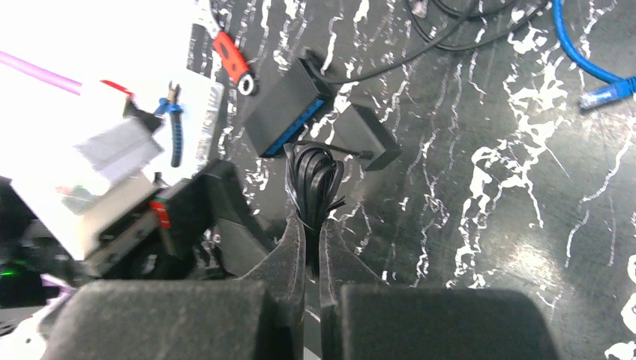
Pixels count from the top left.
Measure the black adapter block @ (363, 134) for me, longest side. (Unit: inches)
around 2.1 inches
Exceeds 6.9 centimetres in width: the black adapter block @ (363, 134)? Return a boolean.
false
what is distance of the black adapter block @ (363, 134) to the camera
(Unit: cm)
around 24.8 centimetres
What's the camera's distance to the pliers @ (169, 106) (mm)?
around 564 millimetres
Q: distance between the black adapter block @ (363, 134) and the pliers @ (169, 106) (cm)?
around 44.3 centimetres
